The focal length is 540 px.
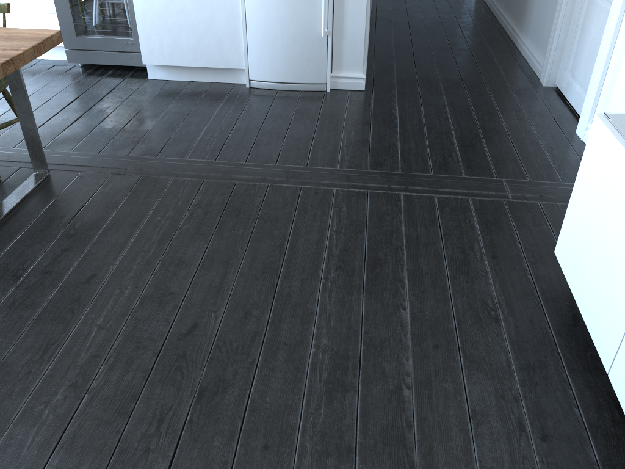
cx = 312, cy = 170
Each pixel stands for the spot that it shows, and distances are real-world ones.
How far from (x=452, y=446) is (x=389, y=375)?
0.29 m

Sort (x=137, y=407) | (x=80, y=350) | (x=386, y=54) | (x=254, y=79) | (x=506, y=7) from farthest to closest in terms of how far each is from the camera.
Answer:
1. (x=506, y=7)
2. (x=386, y=54)
3. (x=254, y=79)
4. (x=80, y=350)
5. (x=137, y=407)

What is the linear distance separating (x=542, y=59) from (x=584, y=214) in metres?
2.68

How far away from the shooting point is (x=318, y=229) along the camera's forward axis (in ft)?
8.17

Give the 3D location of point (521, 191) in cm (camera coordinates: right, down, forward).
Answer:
(108, 11, 278)

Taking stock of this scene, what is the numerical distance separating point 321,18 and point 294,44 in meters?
0.27

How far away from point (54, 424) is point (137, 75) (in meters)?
3.07

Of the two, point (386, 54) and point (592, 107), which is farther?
point (386, 54)

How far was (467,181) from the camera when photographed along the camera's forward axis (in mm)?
2872

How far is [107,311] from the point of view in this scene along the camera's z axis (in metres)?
2.03

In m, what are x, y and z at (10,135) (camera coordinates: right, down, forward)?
(-1.86, -0.21, 3.30)

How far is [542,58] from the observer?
423cm

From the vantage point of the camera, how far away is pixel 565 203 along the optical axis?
2696 mm

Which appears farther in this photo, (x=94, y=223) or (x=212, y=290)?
(x=94, y=223)

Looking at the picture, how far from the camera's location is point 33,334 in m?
1.93

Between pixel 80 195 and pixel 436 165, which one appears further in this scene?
pixel 436 165

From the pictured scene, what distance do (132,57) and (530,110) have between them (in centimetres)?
299

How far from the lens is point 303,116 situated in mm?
3579

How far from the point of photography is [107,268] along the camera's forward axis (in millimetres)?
2247

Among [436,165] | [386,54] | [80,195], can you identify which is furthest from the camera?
[386,54]

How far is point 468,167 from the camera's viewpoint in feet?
9.87

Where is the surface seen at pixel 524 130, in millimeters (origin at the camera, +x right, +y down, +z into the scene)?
(1346, -250, 3410)

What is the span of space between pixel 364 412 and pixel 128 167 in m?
1.91
